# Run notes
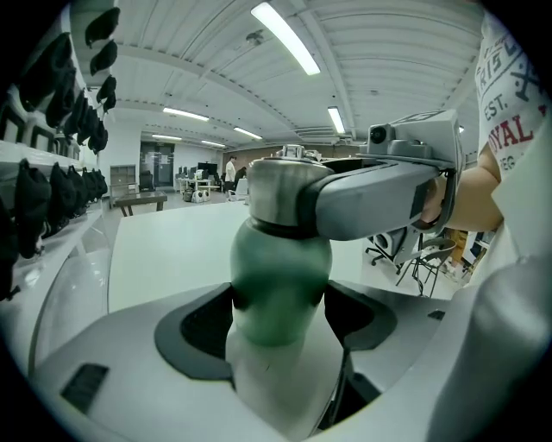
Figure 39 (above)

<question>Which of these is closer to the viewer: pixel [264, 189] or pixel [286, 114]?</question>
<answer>Pixel [264, 189]</answer>
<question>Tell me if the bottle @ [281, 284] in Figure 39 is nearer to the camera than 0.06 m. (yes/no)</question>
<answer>No</answer>
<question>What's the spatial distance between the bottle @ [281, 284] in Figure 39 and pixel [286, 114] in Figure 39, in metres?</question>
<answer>4.372 m</answer>
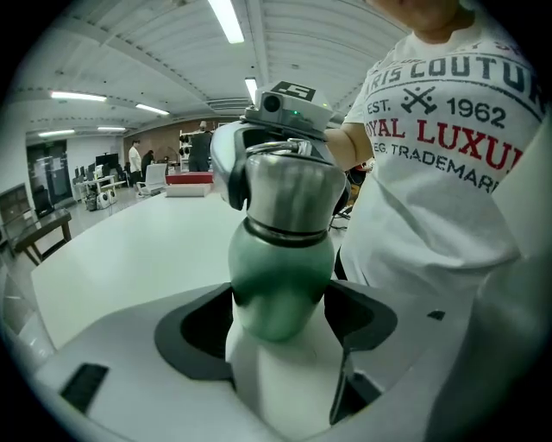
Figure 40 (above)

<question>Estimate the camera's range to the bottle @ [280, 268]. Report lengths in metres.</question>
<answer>0.074 m</answer>
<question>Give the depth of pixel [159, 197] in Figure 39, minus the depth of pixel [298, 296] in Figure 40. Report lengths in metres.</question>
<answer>1.142 m</answer>
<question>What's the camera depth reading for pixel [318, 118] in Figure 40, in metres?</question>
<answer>0.119 m</answer>
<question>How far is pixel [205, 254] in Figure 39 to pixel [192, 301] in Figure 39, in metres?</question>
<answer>0.156 m</answer>
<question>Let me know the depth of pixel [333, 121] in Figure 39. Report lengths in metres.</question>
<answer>2.536 m</answer>
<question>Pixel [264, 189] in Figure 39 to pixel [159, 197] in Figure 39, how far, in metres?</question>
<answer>1.815 m</answer>
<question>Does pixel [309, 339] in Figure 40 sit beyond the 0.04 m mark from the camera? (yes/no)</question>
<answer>Yes</answer>
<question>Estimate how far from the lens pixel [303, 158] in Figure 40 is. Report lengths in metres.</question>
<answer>0.061 m</answer>
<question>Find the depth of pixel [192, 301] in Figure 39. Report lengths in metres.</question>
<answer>0.065 m</answer>
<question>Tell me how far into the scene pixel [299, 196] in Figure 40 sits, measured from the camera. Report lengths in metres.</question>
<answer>0.064 m</answer>
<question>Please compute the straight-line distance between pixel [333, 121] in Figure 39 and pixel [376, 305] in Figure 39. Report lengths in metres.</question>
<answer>3.673 m</answer>
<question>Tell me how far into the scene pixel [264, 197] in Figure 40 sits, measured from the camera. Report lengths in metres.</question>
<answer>0.068 m</answer>
